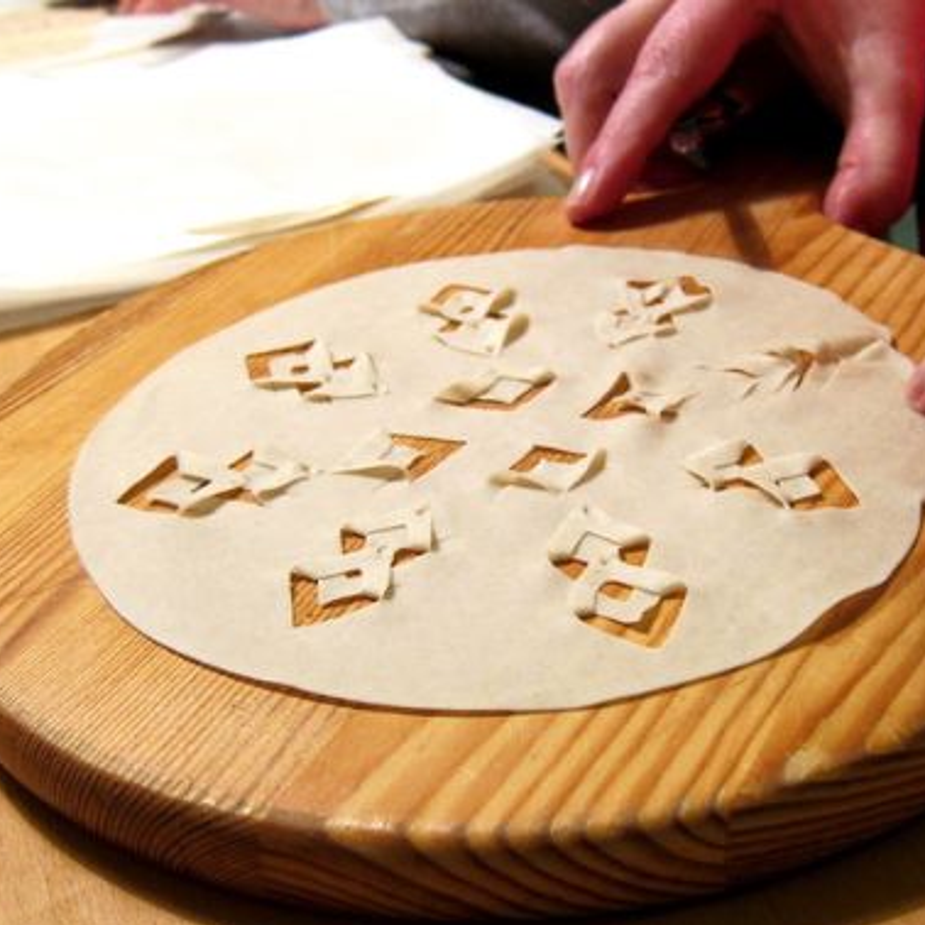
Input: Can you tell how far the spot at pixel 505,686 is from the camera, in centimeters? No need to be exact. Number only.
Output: 43
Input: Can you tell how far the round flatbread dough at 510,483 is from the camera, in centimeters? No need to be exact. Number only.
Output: 49
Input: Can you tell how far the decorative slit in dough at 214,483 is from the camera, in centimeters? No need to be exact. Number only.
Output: 49
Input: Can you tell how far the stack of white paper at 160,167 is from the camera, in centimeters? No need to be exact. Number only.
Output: 70
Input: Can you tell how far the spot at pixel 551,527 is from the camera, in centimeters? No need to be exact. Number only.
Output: 48
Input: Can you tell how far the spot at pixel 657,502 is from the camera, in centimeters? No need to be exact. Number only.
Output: 48
